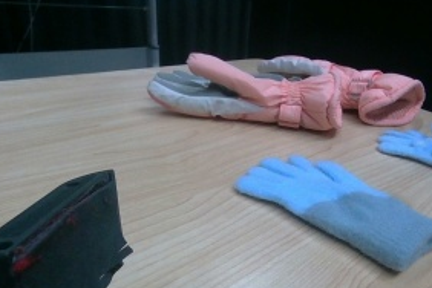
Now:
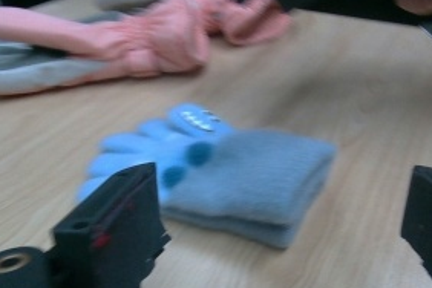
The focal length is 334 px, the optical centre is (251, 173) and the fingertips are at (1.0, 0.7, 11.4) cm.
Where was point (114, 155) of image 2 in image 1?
[269, 172]
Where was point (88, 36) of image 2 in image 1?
[258, 85]
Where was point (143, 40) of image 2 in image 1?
[297, 98]
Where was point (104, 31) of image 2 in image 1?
[270, 85]
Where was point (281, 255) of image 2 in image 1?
[396, 284]
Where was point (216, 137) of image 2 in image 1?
[354, 188]
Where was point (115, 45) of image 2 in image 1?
[275, 97]
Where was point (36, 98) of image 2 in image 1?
[201, 121]
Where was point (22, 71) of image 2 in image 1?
[201, 99]
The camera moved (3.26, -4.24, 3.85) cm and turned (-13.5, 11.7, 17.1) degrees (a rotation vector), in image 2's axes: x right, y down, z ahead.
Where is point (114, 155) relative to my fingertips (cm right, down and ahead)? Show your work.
Match in image 1: (269, 172)
Lens distortion: small
Without the rotation = (269, 172) rotated by (13.5, -11.7, -17.1) degrees = (187, 97)
Shift in x = 187 - 114 = 73 px
Pixels from centre = 187 - 251 = -64 px
Depth = (focal length · move right - pixels from centre · move ahead) / shift = (334 · 3.26 - (-64) · 3.85) / 73 = (1088.84 - (-246.4)) / 73 = 1335.24 / 73 = 18.3 cm
Right of the camera = (x - centre x) · depth / focal length = (114 - 251) · 18.3 / 334 = -7.5 cm
Down from the camera = (y - centre y) · depth / focal length = (155 - 173) · 18.3 / 334 = -1.0 cm
Offset = (right, down, depth) - fingertips = (-7.5, -1.0, 18.3) - (1.0, 0.7, 11.4) = (-8.5, -1.7, 6.9) cm
Is that point where the fingertips would close? no
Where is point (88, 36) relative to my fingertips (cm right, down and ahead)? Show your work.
Match in image 1: (258, 85)
Lens distortion: small
Without the rotation = (258, 85) rotated by (13.5, -11.7, -17.1) degrees = (145, 4)
Shift in x = 145 - 88 = 57 px
Pixels from centre = 145 - 251 = -106 px
Depth = (focal length · move right - pixels from centre · move ahead) / shift = (334 · 3.26 - (-106) · 3.85) / 57 = (1088.84 - (-408.1)) / 57 = 1496.94 / 57 = 26.3 cm
Right of the camera ≈ -13.0 cm
Down from the camera ≈ -10.9 cm
Offset = (right, down, depth) - fingertips = (-13.0, -10.9, 26.3) - (1.0, 0.7, 11.4) = (-14.0, -11.6, 14.9) cm
Is that point where the fingertips would close? no
